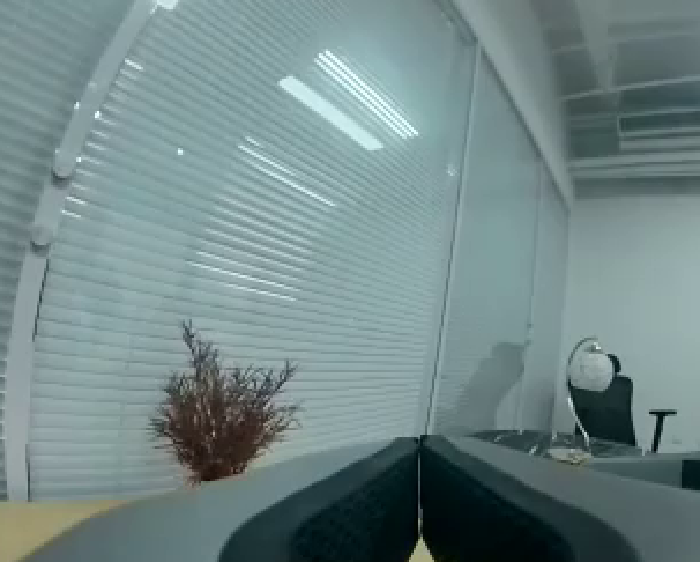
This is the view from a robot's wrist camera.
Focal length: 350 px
- pixel column 421, row 324 or pixel column 273, row 415 in front: pixel column 273, row 415
- camera depth of pixel column 377, row 213: 93.5 centimetres
- pixel column 544, row 63 range from camera: 203.2 centimetres
- pixel column 541, row 3 depth: 180.5 centimetres
- lens-to-pixel column 645, row 394 distance: 208.9 centimetres
